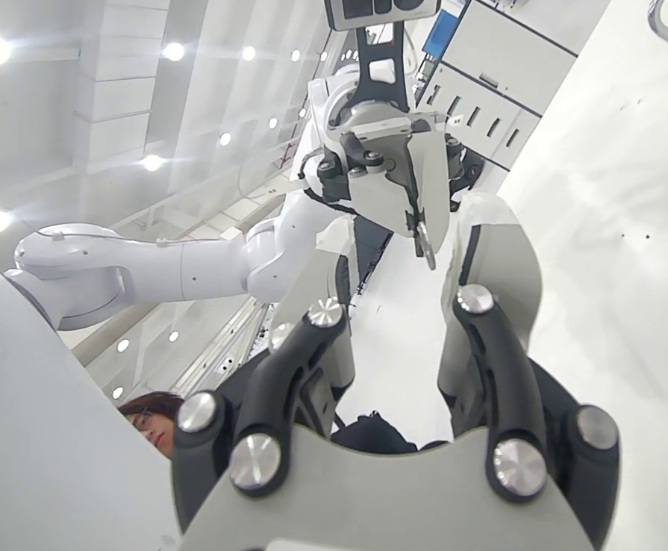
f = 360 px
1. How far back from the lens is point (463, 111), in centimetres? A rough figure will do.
About 177 centimetres from the camera.
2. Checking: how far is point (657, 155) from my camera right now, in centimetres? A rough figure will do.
About 21 centimetres.
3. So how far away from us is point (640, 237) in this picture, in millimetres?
201 millimetres.
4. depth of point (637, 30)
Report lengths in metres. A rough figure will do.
About 0.28 metres from the camera.
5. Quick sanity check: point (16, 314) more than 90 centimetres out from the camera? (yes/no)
no
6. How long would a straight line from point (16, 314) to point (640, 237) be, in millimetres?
The distance is about 566 millimetres.
